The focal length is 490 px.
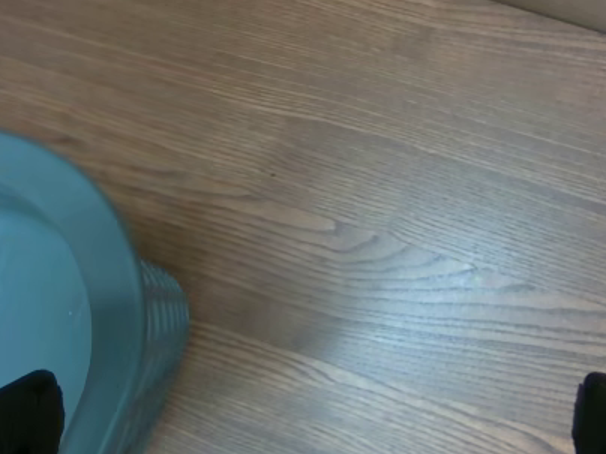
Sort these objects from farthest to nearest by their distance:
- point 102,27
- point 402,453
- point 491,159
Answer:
point 102,27
point 491,159
point 402,453

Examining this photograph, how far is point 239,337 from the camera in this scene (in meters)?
0.44

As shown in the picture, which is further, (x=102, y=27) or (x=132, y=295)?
(x=102, y=27)

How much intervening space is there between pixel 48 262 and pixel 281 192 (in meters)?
0.21

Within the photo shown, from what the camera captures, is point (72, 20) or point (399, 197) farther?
point (72, 20)

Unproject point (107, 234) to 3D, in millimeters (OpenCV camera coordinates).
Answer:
(-67, 3, 167)

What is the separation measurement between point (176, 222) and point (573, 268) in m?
0.36

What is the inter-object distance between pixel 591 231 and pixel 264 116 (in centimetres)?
32.0

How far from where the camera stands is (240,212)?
451mm

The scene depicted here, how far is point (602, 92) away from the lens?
1.491 feet

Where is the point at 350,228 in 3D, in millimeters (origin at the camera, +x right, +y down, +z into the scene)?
(43, 1, 446)

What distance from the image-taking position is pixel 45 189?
170 millimetres

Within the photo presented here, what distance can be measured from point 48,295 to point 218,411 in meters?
0.18

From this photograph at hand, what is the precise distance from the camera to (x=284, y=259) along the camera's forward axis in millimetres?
444

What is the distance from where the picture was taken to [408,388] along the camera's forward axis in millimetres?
426

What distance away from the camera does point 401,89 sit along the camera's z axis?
46.1 centimetres

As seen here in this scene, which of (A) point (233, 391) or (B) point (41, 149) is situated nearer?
(B) point (41, 149)

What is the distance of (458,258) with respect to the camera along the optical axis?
0.44m

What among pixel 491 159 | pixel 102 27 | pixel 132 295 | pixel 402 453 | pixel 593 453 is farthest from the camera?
pixel 102 27

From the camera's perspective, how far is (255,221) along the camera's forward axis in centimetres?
45.0

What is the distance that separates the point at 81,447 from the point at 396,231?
333 mm

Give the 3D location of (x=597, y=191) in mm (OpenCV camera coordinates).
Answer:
(273, -33, 443)

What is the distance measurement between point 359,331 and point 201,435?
16.5 centimetres
